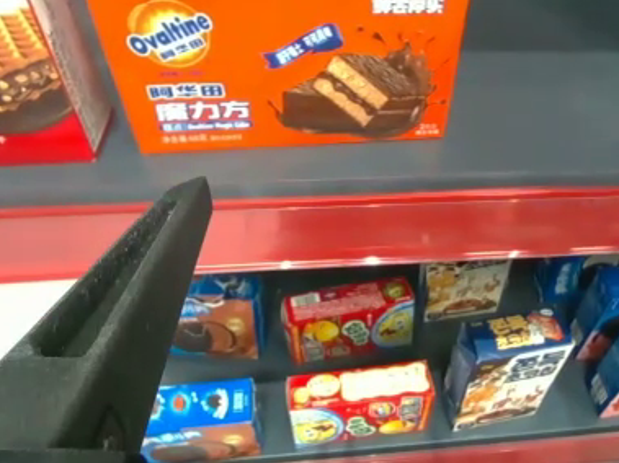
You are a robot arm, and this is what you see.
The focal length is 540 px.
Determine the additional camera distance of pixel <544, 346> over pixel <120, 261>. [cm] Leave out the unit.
38.8
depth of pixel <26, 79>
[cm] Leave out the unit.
26.0
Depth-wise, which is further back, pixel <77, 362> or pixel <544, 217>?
pixel <544, 217>
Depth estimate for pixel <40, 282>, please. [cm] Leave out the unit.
30.0
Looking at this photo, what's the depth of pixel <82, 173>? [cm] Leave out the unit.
29.0
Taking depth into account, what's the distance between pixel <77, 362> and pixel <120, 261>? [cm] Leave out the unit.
2.4
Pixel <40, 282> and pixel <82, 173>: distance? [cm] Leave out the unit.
6.2
